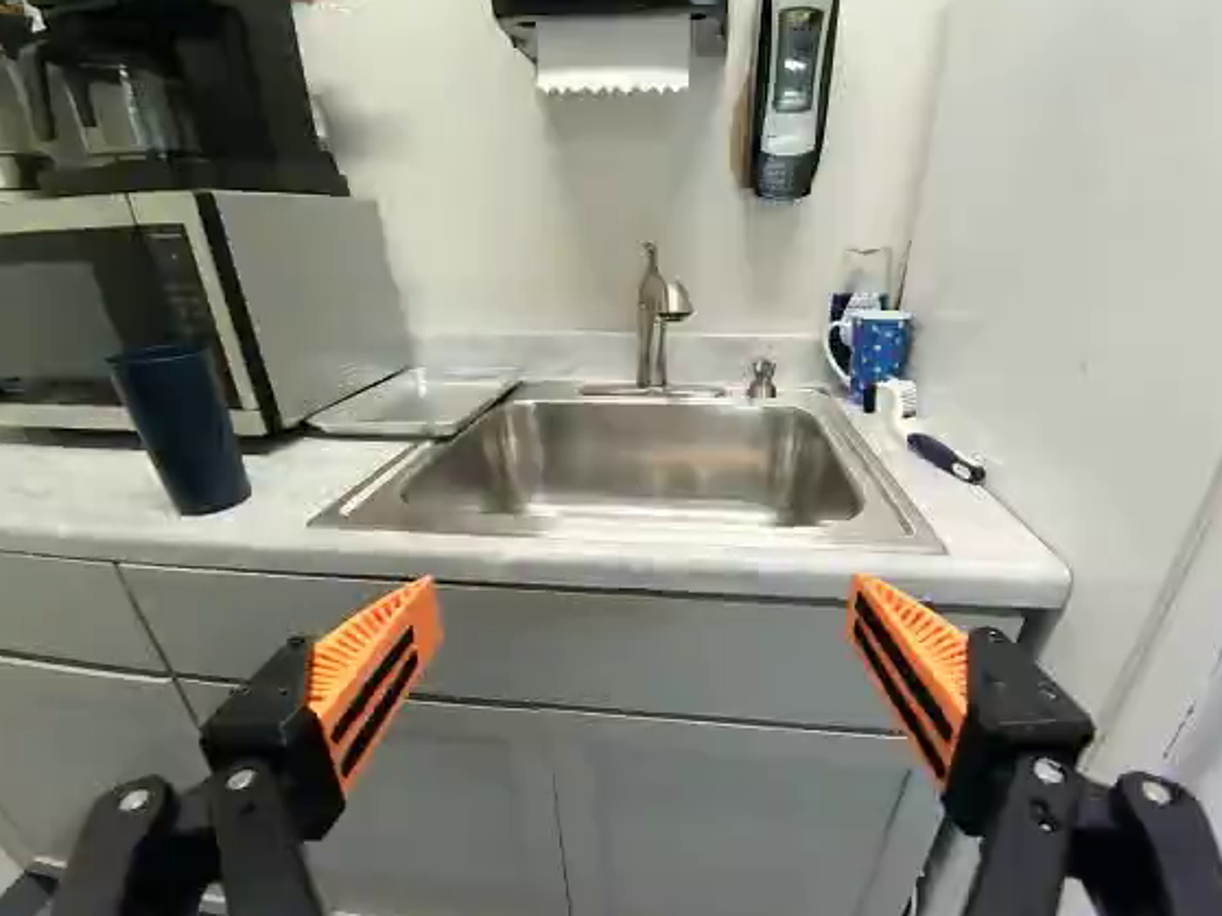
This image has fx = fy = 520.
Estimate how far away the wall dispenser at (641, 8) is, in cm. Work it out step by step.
Physical span ≈ 28.4 cm
Edges: (495, 8), (724, 8)
Apparent span = 724 - 495 = 229 px
Depth = focal length × physical span / apparent span = 520 × 28.4 / 229 = 64.5 cm
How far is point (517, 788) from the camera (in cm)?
62.8
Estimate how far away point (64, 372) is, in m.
0.673
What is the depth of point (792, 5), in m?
0.694
